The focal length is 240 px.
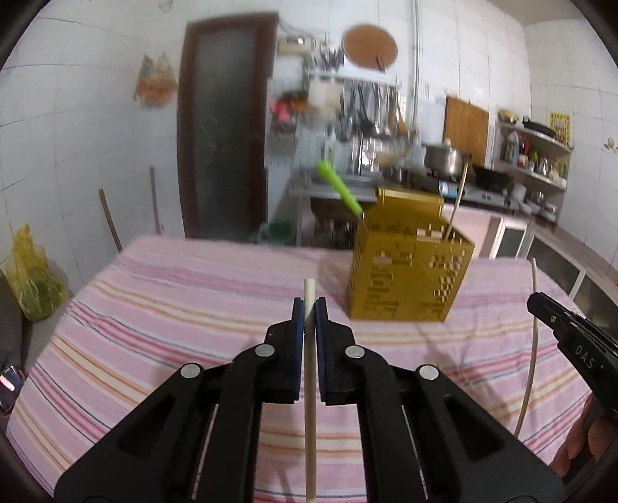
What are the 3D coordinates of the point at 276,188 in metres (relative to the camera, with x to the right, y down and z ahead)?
(-0.213, -0.380, 1.530)

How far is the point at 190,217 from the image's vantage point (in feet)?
5.300

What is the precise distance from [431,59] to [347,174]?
43.56 inches

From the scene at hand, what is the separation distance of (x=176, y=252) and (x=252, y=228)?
1268mm

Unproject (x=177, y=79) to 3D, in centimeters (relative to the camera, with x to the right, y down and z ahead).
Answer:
(-89.5, -113.9, 114.3)

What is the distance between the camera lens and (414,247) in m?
0.262

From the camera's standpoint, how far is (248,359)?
6.9 centimetres

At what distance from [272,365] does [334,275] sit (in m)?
0.338

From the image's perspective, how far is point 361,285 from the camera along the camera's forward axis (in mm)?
290

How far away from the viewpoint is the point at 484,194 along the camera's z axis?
106.1cm

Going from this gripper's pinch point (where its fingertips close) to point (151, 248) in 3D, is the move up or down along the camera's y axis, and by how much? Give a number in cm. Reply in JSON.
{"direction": "up", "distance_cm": 3.0}

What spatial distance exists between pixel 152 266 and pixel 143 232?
4.538ft

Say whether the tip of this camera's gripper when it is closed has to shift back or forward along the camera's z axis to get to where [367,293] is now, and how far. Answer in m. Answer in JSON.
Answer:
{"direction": "forward", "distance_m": 0.164}

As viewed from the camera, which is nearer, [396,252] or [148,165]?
[396,252]

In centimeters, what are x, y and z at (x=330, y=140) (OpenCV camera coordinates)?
(12.9, -64.3, 134.6)

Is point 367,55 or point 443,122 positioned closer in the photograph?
point 367,55

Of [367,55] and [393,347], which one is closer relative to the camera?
[393,347]

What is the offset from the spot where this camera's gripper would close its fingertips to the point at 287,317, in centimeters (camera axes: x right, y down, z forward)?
(-2.8, 5.8, 17.6)

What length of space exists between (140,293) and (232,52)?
1583 millimetres

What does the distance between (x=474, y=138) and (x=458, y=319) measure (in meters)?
1.718

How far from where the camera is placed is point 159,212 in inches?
61.86

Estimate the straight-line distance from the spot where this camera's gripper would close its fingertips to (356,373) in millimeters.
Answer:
65

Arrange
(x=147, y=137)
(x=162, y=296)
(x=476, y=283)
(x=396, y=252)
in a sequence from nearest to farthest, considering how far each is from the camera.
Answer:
(x=396, y=252) < (x=162, y=296) < (x=476, y=283) < (x=147, y=137)

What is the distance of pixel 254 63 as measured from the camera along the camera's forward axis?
3.804 feet

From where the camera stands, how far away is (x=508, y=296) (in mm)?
344

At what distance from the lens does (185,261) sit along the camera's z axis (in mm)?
394

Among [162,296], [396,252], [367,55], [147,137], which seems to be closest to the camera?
[396,252]
